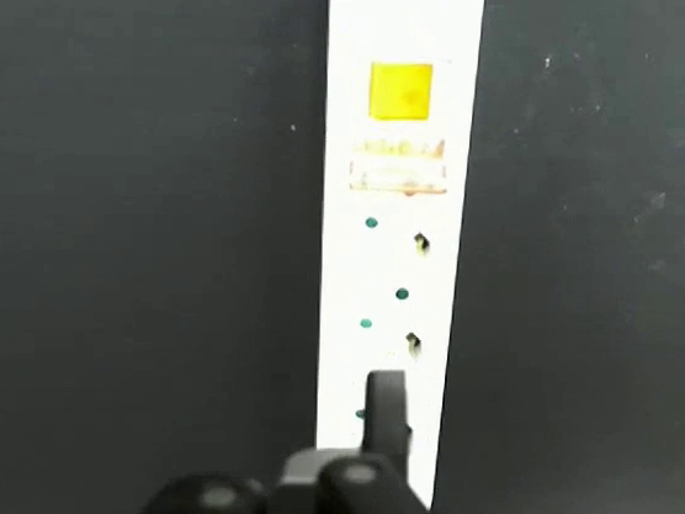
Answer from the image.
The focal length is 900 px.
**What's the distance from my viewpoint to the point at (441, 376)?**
About 14.2 inches

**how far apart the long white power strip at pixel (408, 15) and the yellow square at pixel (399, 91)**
About 1.0 inches

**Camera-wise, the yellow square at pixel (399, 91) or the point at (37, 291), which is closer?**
The yellow square at pixel (399, 91)

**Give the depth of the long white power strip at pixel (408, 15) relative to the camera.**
About 12.7 inches

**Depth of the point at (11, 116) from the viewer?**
About 13.8 inches

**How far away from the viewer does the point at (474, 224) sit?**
About 14.4 inches

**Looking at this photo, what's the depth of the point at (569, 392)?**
About 15.5 inches

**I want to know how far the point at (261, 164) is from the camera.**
About 14.0 inches

